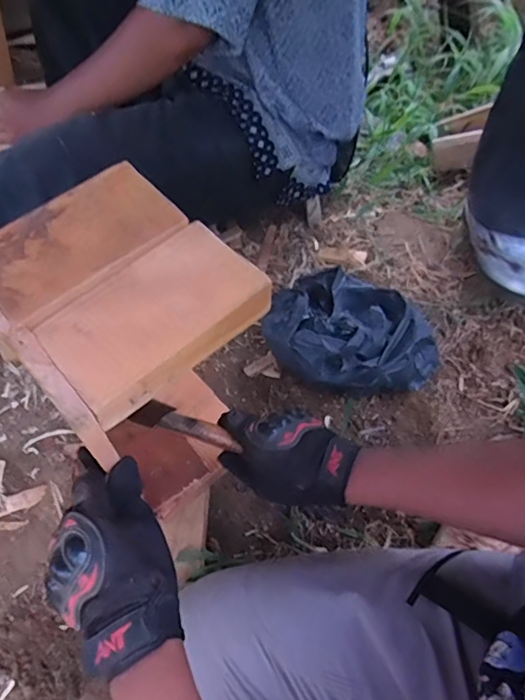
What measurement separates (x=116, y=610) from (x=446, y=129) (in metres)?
1.157

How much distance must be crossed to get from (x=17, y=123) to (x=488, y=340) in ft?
2.680

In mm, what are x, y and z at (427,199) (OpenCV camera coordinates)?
(331, -300, 1052)

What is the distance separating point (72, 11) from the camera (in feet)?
2.921

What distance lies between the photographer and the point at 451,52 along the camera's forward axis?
138.4 centimetres

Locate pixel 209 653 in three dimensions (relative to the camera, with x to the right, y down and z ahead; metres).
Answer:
(-0.053, 0.302, 0.497)

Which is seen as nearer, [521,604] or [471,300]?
[521,604]

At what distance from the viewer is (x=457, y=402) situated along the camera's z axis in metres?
0.794

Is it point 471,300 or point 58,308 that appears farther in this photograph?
point 471,300

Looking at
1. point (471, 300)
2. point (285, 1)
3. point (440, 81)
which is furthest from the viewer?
point (440, 81)

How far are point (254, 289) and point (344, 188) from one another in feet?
2.557

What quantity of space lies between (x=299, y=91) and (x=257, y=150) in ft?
0.371

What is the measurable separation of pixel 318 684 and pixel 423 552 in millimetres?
175

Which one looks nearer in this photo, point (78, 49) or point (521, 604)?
point (521, 604)

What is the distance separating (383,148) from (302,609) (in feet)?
3.489

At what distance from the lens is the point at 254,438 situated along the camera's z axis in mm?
529

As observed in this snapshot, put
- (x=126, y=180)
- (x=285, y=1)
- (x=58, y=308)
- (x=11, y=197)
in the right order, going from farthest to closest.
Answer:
(x=285, y=1)
(x=11, y=197)
(x=126, y=180)
(x=58, y=308)

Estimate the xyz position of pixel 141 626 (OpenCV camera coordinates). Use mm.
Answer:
(-83, 189, 342)

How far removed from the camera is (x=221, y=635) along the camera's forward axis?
1.650 feet

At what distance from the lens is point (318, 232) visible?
1.040 meters

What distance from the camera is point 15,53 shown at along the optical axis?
1.759 meters

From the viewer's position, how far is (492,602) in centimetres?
46.1

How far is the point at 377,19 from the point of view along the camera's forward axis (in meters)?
1.865
